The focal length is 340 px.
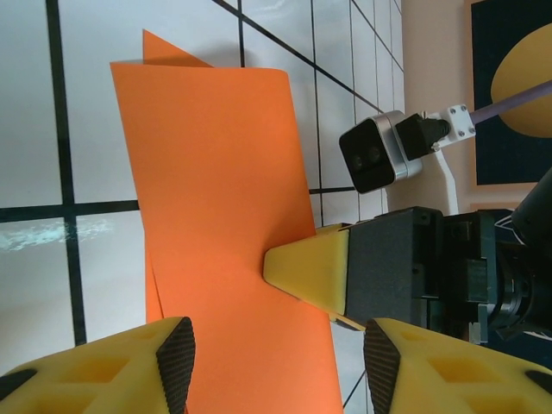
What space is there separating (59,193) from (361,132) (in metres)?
0.16

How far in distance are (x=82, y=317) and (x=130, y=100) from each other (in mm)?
78

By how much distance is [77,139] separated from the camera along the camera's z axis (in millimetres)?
110

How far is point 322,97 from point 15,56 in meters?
0.23

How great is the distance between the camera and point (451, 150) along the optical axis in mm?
601

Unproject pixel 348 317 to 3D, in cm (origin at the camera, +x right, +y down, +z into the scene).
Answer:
(2.9, 4.3, 13.6)

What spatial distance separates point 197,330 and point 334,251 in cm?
6.6

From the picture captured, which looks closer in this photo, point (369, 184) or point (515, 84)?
point (369, 184)

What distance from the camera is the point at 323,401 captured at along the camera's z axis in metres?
0.17

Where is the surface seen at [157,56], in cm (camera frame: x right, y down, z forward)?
(-4.8, -6.2, 13.8)

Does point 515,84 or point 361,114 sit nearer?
point 361,114

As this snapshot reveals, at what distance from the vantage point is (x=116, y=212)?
0.400 feet

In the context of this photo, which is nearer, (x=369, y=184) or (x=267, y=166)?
(x=267, y=166)

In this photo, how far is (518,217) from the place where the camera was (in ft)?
0.67

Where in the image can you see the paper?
[216, 191]

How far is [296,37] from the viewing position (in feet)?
0.80

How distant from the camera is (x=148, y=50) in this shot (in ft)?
0.44

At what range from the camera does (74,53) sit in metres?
0.11
